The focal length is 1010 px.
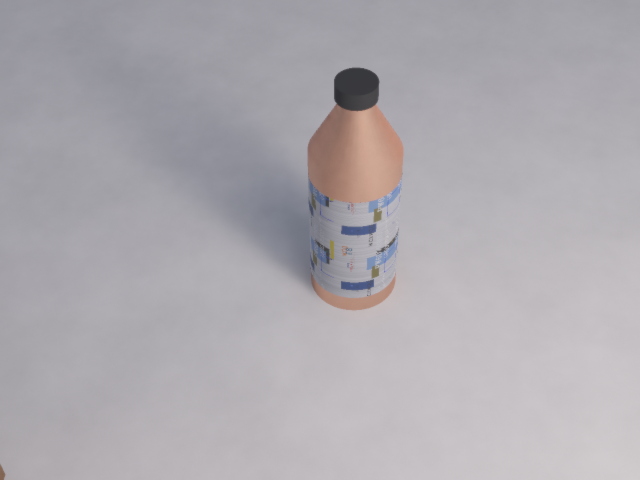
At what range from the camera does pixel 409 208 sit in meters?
0.859

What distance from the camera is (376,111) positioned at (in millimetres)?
677

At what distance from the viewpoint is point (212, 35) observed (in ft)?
3.397

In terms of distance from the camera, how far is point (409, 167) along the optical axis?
2.935 feet

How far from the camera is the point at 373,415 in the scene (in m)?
0.717

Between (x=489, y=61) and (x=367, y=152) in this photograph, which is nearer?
(x=367, y=152)

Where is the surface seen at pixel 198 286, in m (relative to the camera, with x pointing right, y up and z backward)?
(-0.097, -0.037, -0.802)

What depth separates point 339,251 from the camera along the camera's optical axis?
737 millimetres

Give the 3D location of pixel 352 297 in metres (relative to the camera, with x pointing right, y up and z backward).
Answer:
(0.025, -0.044, -0.772)

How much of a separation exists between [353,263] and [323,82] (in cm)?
29.2

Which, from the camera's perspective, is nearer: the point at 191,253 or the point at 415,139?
the point at 191,253

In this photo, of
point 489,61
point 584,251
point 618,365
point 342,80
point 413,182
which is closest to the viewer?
point 342,80

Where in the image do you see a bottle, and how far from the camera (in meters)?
(354,196), 0.693 meters

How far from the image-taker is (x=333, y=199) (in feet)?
2.299

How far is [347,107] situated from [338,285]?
15.9 cm

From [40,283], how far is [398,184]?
0.998ft

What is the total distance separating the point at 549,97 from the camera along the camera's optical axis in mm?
959

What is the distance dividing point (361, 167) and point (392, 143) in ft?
0.097
